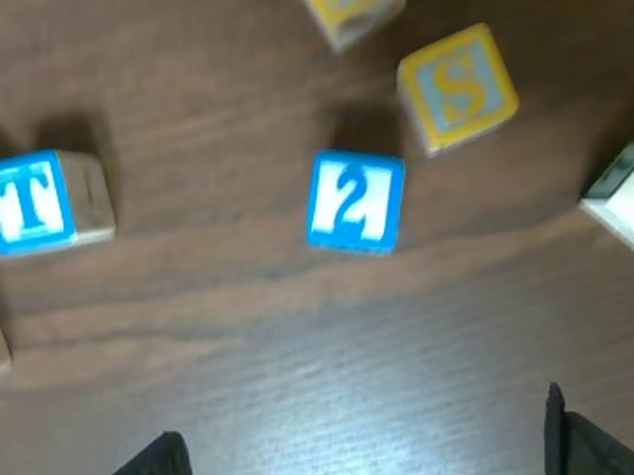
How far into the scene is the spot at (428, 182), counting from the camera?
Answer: Depth: 213 mm.
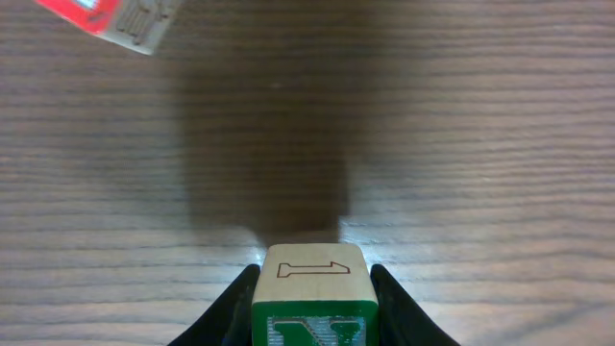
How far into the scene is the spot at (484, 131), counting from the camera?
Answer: Depth: 115 mm.
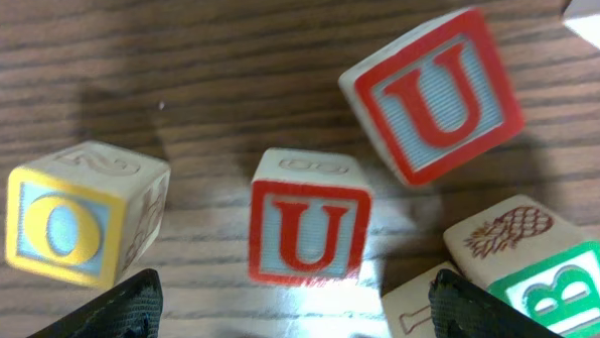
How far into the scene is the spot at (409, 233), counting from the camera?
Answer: Depth: 116 mm.
